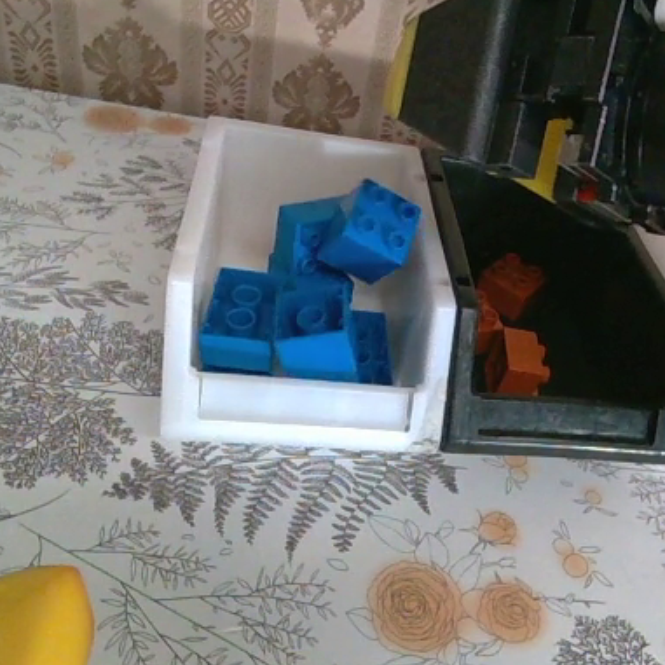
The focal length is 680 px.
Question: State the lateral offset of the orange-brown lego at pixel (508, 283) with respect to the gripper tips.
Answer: right 0.06 m

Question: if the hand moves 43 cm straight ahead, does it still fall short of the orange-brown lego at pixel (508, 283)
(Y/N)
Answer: N

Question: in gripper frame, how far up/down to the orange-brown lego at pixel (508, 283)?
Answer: down 0.08 m

